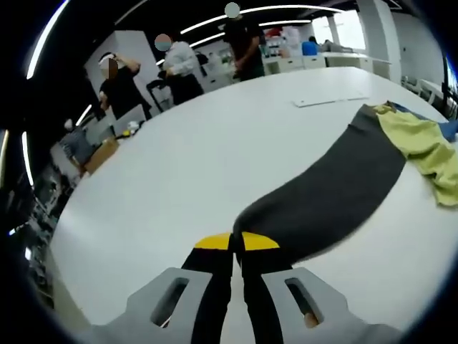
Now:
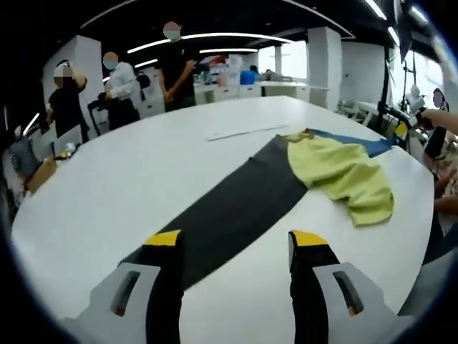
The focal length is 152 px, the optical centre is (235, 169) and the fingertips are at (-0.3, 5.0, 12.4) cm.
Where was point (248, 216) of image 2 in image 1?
[364, 183]
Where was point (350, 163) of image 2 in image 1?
[435, 142]
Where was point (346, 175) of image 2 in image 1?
[432, 152]
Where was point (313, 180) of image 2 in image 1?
[409, 152]
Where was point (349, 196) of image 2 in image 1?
[436, 172]
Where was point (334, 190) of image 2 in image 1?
[424, 166]
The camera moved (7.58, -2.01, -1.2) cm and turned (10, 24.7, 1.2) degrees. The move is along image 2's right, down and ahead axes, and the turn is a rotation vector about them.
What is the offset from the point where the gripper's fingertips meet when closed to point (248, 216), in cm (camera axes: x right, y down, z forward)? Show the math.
In image 1: (364, 183)
Lens distortion: too large to triangulate
Depth by eye ≈ 20.9 cm
Right of the camera ≈ 1.9 cm
Down from the camera ≈ 6.7 cm
From the fingertips = (right, down, depth) - fingertips = (1.9, 6.7, 20.9) - (-0.3, 5.0, 12.4) = (2.2, 1.7, 8.5) cm
Would closing now pinch that exact spot? no
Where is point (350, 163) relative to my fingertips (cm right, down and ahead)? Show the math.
In image 1: (435, 142)
Lens distortion: too large to triangulate
Depth by eye ≈ 21.9 cm
Right of the camera ≈ 21.0 cm
Down from the camera ≈ -1.0 cm
From the fingertips = (right, down, depth) - fingertips = (21.0, -1.0, 21.9) - (-0.3, 5.0, 12.4) = (21.3, -6.0, 9.5) cm
Would closing now pinch that exact spot? no
